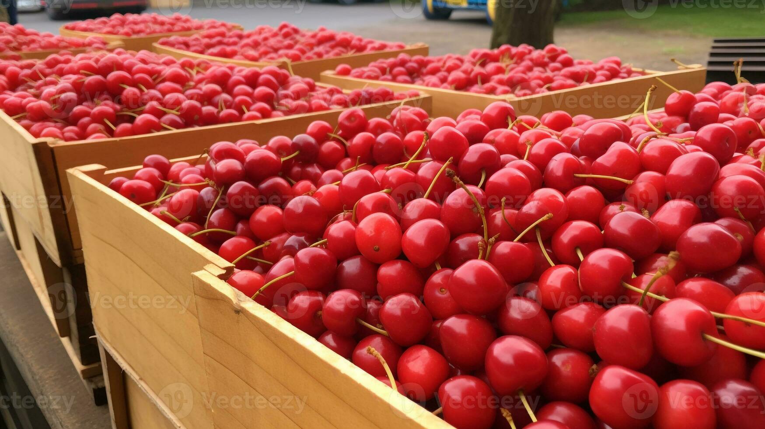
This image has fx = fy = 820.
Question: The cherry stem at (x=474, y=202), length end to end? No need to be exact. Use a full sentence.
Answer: Physically, the cherry stem at (x=474, y=202) is about 4 cm in length.

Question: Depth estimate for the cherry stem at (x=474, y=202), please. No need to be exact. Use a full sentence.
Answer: As far as I can tell, the cherry stem at (x=474, y=202) is 39 cm from the camera.

